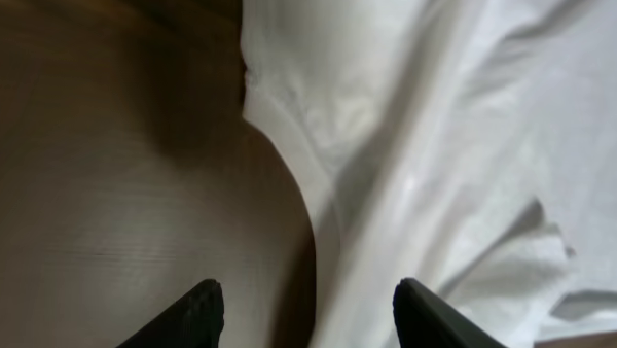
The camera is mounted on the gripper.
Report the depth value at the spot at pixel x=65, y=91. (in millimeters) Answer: approximately 147 mm
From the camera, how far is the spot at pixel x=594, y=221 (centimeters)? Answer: approximately 29.2 cm
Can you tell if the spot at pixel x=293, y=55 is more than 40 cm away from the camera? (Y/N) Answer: N
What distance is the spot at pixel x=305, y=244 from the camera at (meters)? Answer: approximately 0.202 m
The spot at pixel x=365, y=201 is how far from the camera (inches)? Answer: approximately 8.2 in
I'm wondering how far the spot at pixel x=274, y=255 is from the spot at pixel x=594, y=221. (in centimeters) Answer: approximately 29.0 cm
